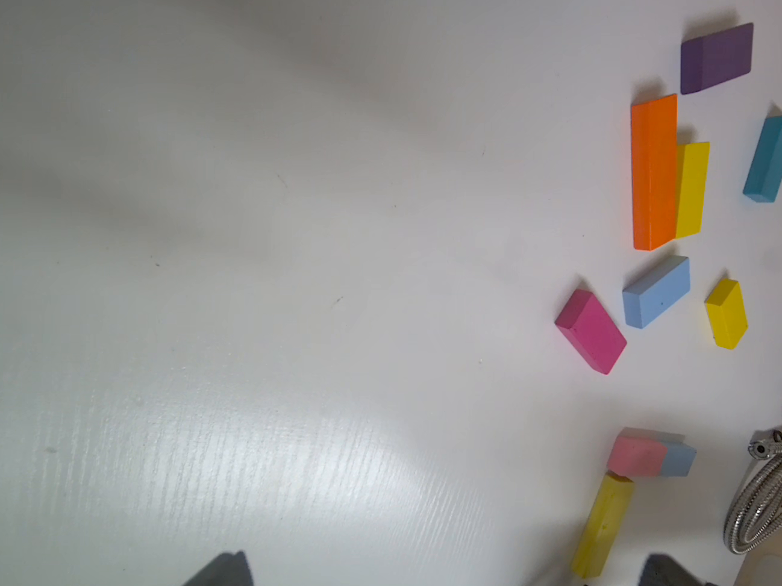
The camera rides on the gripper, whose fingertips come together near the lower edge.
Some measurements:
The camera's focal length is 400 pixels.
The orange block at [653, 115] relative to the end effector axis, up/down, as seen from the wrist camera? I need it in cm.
10 centimetres up

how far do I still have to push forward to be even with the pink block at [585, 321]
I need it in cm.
Roughly 19 centimetres

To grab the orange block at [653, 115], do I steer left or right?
Right

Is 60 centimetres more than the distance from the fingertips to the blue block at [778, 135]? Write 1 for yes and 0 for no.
1

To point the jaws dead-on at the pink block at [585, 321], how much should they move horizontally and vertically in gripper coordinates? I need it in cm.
9 centimetres right and 2 centimetres down

